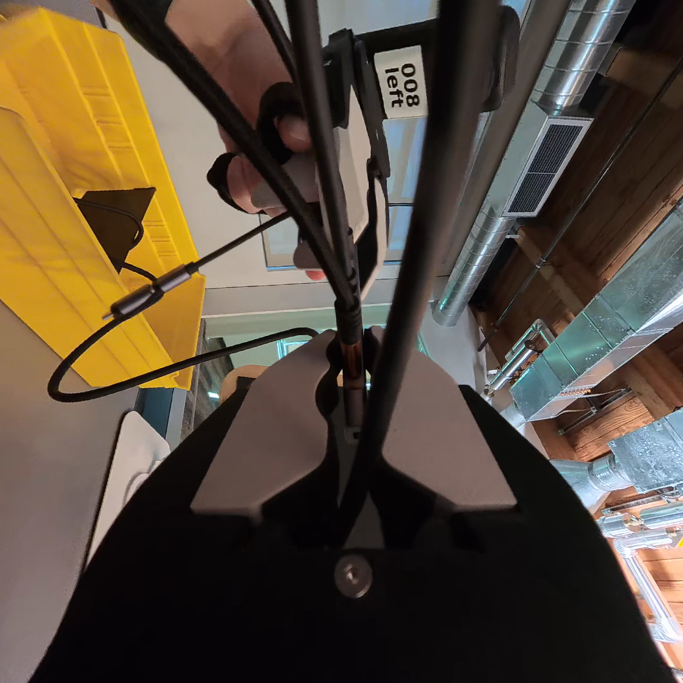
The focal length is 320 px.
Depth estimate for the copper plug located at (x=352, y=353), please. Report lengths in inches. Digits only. 4.2
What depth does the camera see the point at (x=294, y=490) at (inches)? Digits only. 2.6
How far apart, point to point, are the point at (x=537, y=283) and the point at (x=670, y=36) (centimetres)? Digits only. 181.2
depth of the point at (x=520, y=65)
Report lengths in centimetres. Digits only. 246.1
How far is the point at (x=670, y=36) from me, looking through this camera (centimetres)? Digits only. 193.8
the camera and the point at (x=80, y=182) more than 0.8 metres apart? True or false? False.
